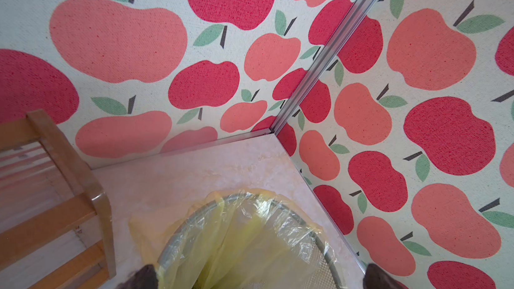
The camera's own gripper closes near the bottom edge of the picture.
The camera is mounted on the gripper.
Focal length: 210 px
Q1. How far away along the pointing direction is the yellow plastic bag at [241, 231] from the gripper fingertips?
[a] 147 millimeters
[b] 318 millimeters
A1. a

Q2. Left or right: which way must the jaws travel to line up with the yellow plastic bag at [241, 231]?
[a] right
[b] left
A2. b

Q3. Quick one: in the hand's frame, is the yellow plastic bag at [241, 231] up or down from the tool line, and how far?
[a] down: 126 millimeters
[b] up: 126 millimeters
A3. a

